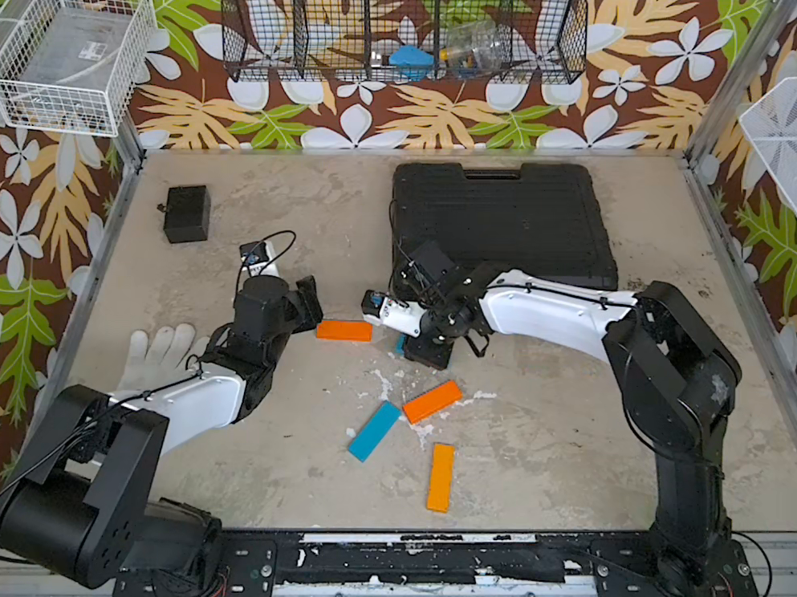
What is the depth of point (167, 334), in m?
0.963
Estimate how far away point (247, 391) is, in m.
0.673
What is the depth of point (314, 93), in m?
1.162
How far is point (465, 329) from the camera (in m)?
0.711
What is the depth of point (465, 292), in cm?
70.3
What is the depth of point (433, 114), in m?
1.194
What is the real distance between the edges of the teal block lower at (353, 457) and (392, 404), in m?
0.092
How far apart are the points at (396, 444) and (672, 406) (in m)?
0.461
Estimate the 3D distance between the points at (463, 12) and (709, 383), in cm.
68.4
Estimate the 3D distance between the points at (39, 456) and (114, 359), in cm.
51.5
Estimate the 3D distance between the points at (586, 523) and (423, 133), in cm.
76.1
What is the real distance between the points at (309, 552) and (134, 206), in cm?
72.0
